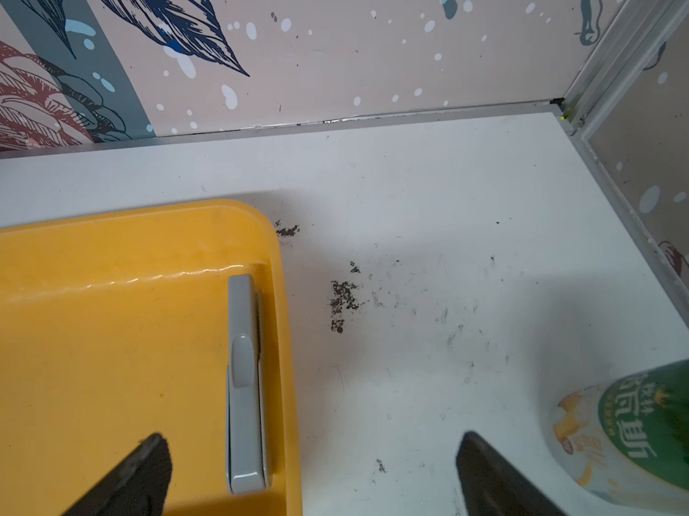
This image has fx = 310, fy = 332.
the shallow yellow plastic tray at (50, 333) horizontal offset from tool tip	left 235 mm
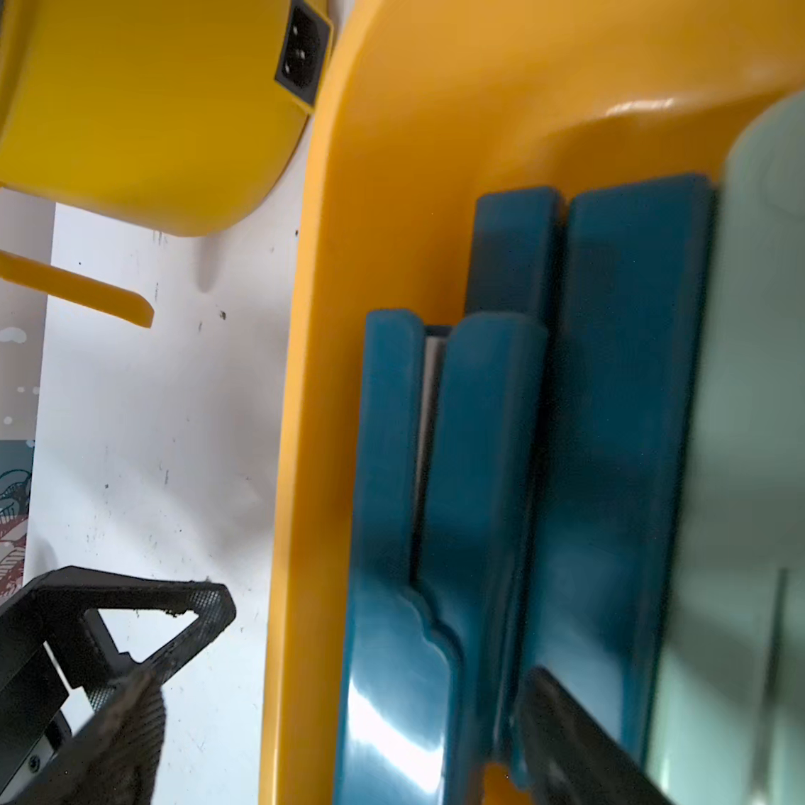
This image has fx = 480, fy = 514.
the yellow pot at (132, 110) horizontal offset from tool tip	left 77 mm
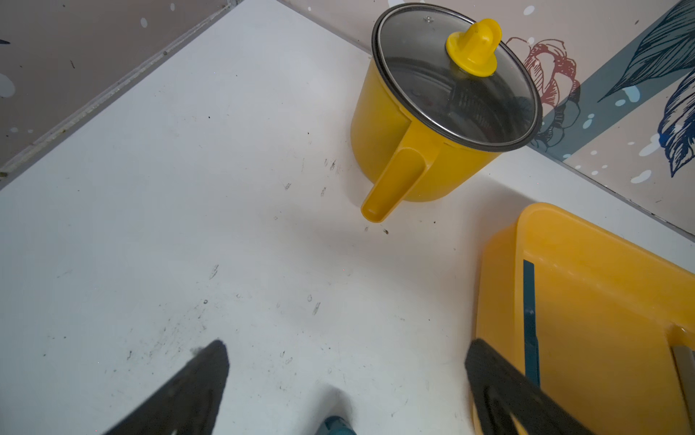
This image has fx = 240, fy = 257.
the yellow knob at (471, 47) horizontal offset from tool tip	right 102 mm
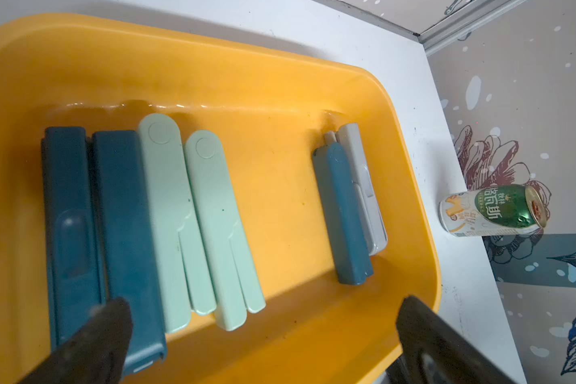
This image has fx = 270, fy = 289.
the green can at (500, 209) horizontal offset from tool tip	right 329 mm
